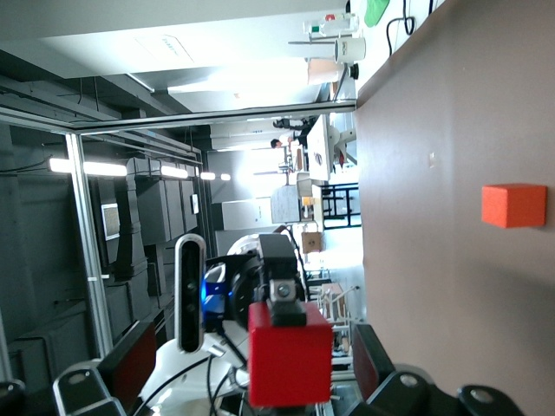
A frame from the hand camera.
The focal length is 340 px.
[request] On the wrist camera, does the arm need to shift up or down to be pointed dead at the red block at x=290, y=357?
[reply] down
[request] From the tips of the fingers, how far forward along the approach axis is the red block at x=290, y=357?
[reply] 3.3 centimeters
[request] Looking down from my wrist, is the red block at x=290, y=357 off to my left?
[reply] no
